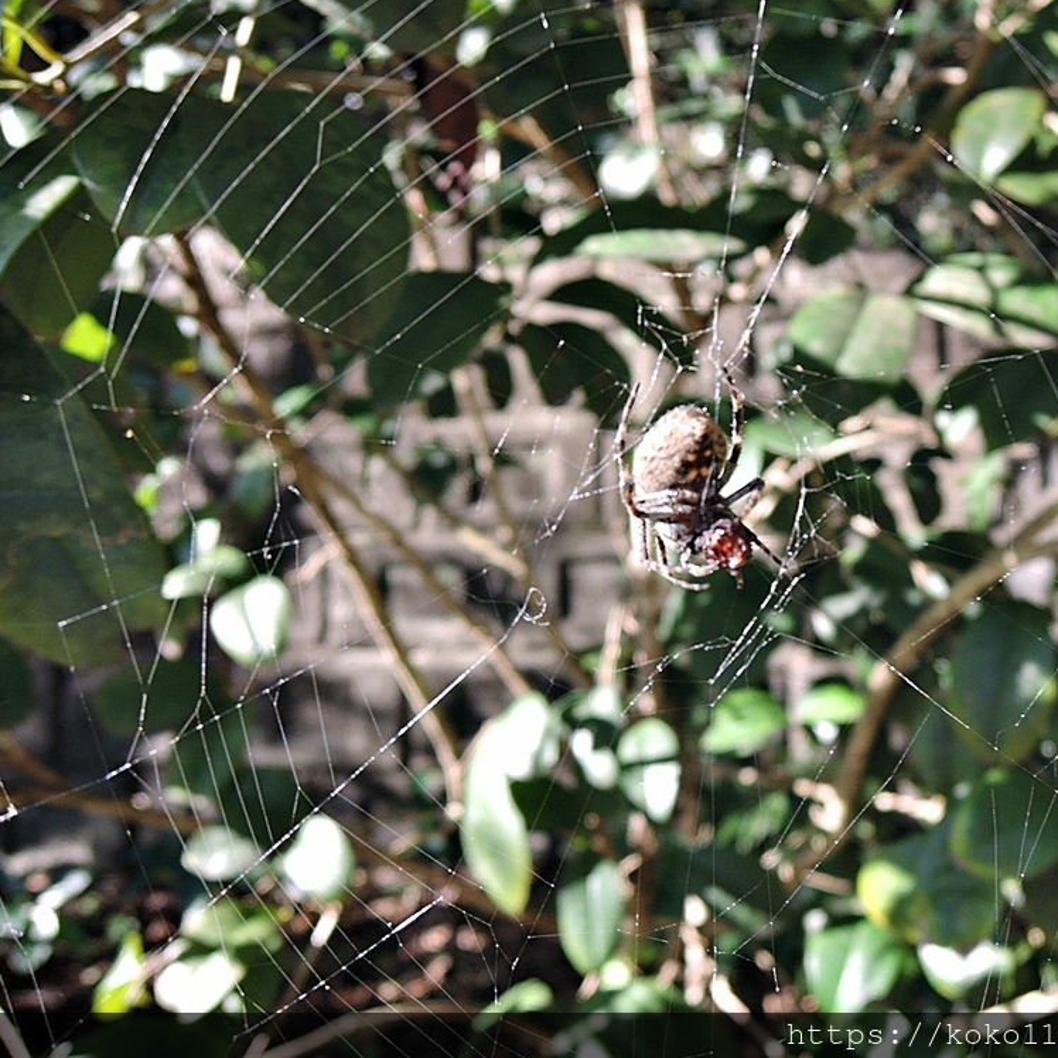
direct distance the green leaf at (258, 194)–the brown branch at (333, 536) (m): 0.11
